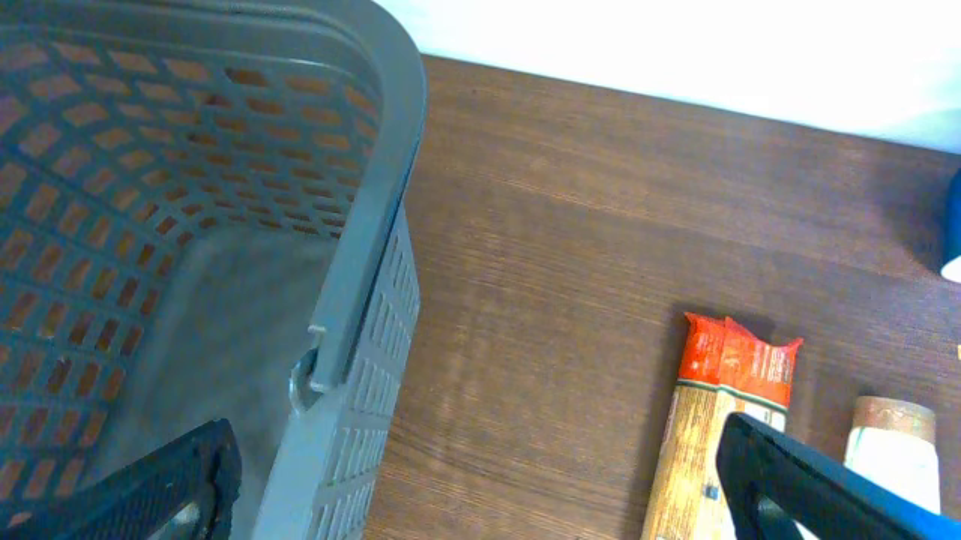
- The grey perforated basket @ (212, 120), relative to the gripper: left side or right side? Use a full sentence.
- To center on the grey perforated basket @ (212, 120), the arm must translate left.
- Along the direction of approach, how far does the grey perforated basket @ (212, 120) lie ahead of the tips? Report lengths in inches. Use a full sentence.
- Along the gripper's pointing direction, the grey perforated basket @ (212, 120) lies ahead of the fingertips by 9.8 inches.
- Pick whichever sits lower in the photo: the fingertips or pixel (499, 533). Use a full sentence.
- Pixel (499, 533) is lower in the photo.
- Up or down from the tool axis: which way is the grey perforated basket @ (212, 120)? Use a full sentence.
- In the gripper's own frame, the vertical direction toward the grey perforated basket @ (212, 120) is up.
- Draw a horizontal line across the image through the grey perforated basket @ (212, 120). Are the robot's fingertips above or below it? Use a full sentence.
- In the image, the robot's fingertips are below the grey perforated basket @ (212, 120).
